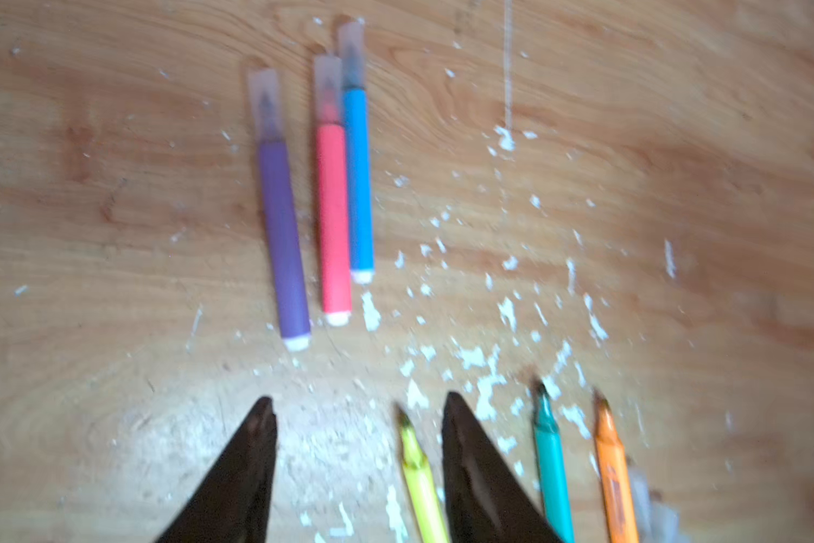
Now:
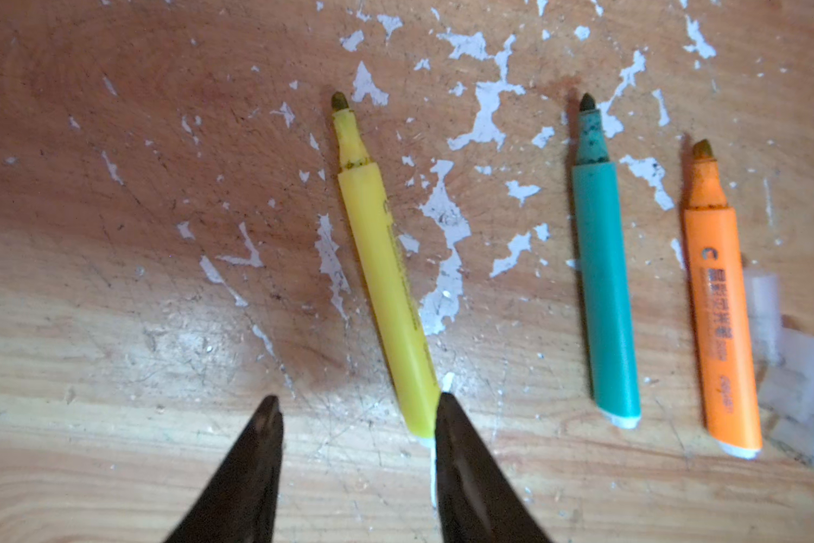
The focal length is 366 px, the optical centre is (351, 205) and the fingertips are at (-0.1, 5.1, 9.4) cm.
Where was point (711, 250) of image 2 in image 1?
[612, 469]
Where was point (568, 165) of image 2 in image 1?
[532, 424]
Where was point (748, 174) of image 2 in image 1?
[628, 405]
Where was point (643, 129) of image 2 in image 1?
[571, 390]
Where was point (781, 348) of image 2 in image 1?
[652, 525]
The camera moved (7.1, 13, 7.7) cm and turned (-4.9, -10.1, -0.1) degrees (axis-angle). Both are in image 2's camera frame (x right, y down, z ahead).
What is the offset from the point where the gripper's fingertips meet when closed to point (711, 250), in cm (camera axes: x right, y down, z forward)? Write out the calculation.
Same point in image 1: (612, 469)
Lens distortion: small, but non-square pixels can throw off triangulation
Depth ≈ 15.0 cm
Right of the camera ≈ 14.8 cm
Down from the camera ≈ 1.7 cm
Offset = (right, down, depth) - fingertips = (14.8, 1.7, 15.0) - (-0.1, 5.1, 9.4) = (14.9, -3.4, 5.6) cm
If I closed now, would that point be between the fingertips? no
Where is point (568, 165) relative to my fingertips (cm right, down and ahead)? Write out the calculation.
Same point in image 1: (532, 424)
Lens distortion: small, but non-square pixels can throw off triangulation
Depth ≈ 15.2 cm
Right of the camera ≈ 9.0 cm
Down from the camera ≈ -1.5 cm
Offset = (right, down, depth) - fingertips = (9.0, -1.5, 15.2) - (-0.1, 5.1, 9.4) = (9.1, -6.6, 5.8) cm
If I closed now, would that point be between the fingertips? no
